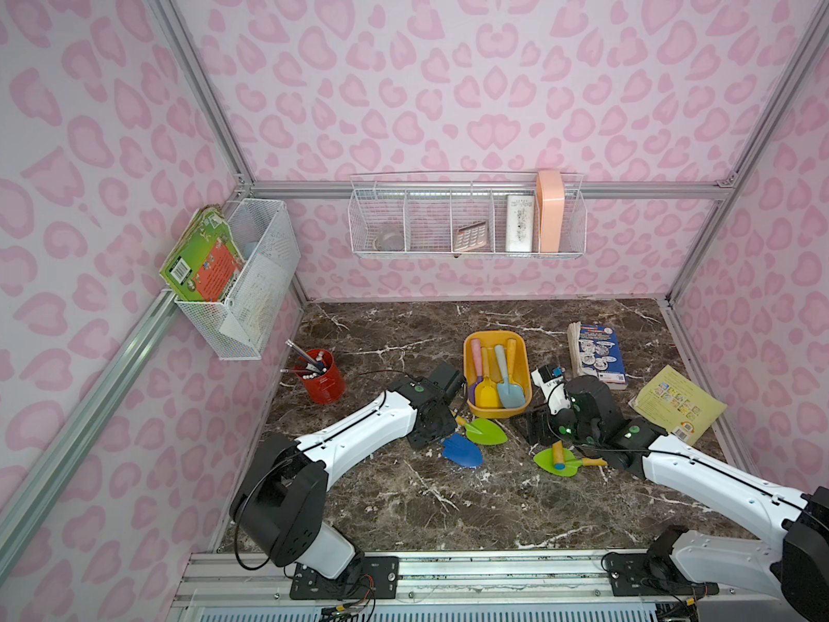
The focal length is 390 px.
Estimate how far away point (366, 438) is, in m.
0.518
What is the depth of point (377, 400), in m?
0.583
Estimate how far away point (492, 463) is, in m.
0.900
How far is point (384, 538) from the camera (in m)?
0.799
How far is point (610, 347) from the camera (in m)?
1.079
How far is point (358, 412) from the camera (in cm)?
55.1
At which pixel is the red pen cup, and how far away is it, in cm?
(316, 367), 97.1 cm
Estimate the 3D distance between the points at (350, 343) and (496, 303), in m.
0.461
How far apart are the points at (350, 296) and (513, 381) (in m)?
0.611
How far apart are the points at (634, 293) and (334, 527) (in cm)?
109.2
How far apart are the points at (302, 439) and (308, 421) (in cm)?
53.5
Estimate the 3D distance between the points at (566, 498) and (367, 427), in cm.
52.4
